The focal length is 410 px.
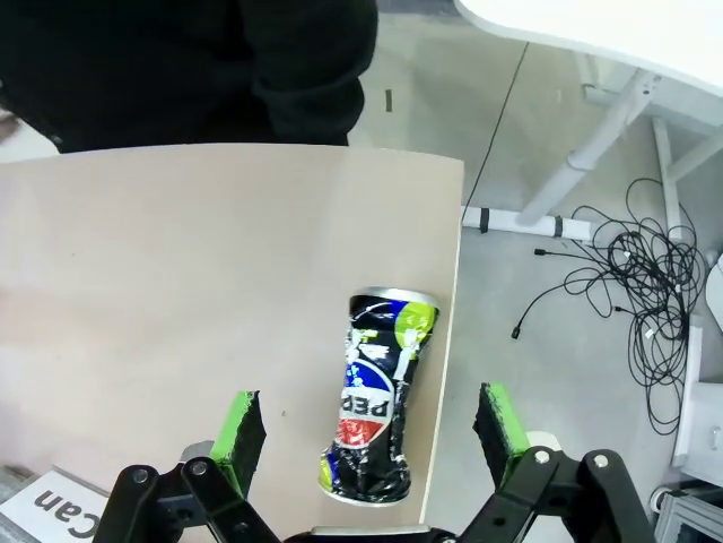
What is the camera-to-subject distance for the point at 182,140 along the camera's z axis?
32.1 centimetres

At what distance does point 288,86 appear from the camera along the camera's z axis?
10.69 inches

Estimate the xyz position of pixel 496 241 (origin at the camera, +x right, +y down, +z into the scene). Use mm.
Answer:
(387, -108, 1119)

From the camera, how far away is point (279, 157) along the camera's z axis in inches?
11.09

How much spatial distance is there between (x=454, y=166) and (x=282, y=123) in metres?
0.143

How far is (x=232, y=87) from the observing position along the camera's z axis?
0.290m

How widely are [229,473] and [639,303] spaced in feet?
4.256

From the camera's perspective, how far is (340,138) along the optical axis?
1.081 ft

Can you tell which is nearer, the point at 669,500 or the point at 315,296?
the point at 315,296

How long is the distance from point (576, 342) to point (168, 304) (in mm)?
1095

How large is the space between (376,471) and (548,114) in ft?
4.344

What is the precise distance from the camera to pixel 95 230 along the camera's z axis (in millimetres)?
289

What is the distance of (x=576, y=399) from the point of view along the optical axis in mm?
1015

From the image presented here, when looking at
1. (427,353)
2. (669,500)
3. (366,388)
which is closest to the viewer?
(366,388)

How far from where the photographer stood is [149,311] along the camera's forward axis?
0.887ft

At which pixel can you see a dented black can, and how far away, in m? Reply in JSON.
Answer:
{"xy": [376, 396], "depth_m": 0.198}

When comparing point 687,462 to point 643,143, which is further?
point 643,143

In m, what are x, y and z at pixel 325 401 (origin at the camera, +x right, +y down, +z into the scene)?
(-0.022, 0.076, 0.248)
